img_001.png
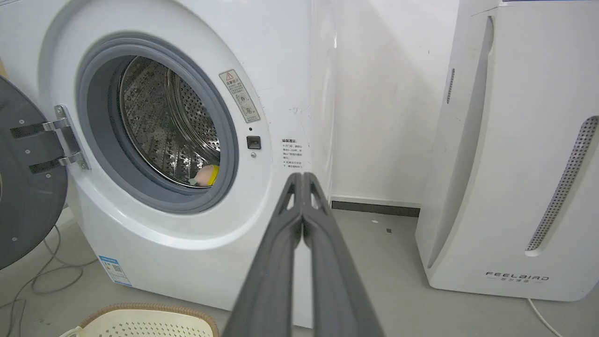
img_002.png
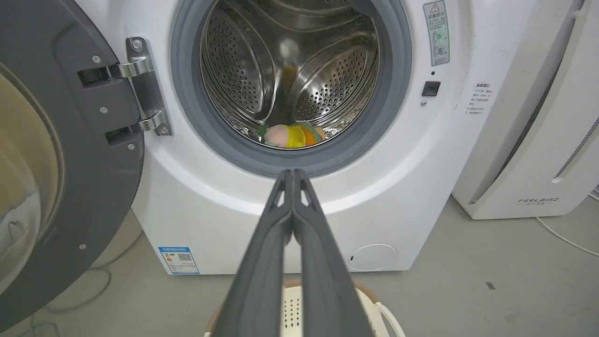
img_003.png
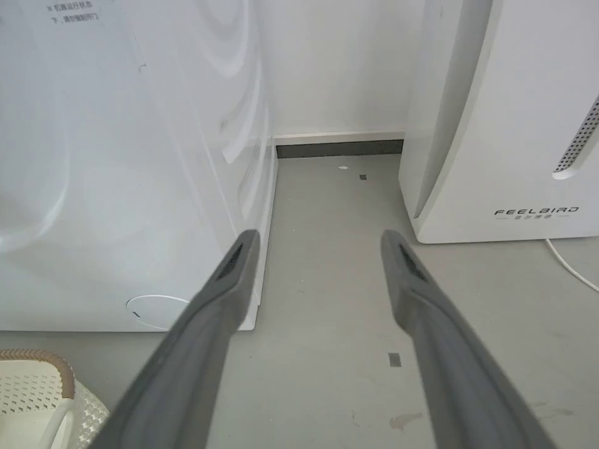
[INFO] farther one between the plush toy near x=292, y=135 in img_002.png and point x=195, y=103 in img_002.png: The plush toy near x=292, y=135 in img_002.png
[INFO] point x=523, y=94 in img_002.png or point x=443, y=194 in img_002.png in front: Point x=443, y=194 in img_002.png
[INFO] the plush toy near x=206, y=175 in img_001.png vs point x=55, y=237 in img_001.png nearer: The plush toy near x=206, y=175 in img_001.png
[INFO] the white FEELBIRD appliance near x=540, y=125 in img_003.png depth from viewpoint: 38.2 cm
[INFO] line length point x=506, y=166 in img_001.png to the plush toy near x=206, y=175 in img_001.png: 68.8 cm
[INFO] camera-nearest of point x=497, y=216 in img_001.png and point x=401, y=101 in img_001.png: Point x=497, y=216 in img_001.png
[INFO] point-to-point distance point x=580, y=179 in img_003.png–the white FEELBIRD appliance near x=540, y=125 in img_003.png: 15.4 cm
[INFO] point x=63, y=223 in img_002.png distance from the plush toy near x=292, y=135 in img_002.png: 43.0 cm
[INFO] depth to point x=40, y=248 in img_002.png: 26.6 cm
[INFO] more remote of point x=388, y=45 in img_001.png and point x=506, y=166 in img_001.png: Point x=388, y=45 in img_001.png
